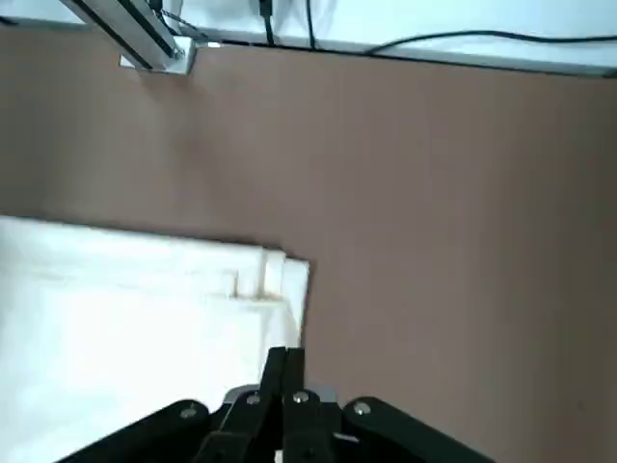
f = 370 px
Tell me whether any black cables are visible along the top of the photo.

Yes, black cables can be seen along the top.

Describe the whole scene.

A black gripper reaches in from the bottom over a plain brown surface, with a stack of folded white fabric on the left. Along the top is a pale strip with dark cables and part of a metal bar.

Determine whether the surface at (460, 446) or the rail at (155, 53) is closer to the camera.

the surface at (460, 446)

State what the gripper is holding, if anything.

Nothing, it looks empty.

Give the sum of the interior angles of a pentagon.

The interior angles of a pentagon add up to 540 degrees.

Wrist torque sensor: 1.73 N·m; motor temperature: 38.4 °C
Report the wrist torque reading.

The wrist torque reading is 1.73 N·m.

